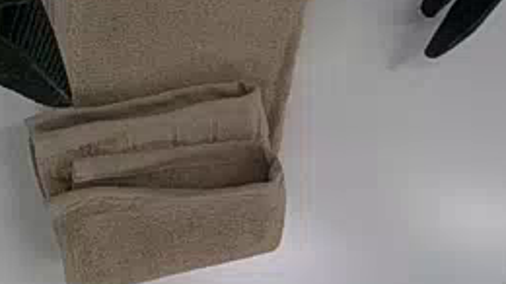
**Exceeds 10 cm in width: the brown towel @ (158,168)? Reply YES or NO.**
YES

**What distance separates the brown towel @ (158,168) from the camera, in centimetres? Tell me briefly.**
Estimated at 28.7 cm.

